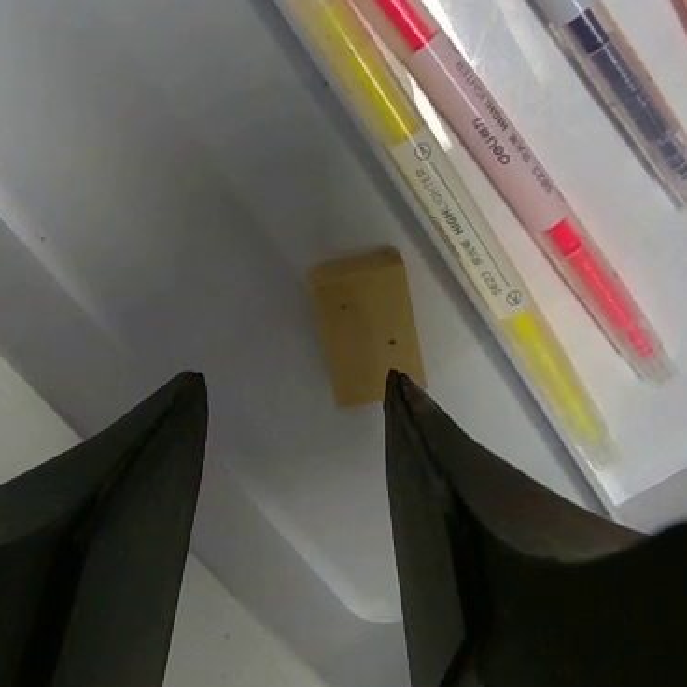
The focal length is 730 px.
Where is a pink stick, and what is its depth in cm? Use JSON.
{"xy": [484, 129], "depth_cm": 15.5}
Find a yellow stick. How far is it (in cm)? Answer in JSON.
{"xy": [372, 83], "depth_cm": 14.9}
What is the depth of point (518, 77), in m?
0.156
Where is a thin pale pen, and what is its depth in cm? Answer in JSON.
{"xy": [577, 27], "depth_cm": 15.1}
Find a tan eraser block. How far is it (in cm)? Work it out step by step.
Pixel: (364, 327)
Endpoints: (321, 337), (412, 317)
Apparent size = √((412 - 321)² + (337 - 317)²) = 93 px
Physical size ≈ 2.1 cm
Distance = focal length · physical size / apparent size = 730 · 2.1 / 93 = 16.5 cm
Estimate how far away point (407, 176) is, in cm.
15.7
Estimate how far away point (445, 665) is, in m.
0.079
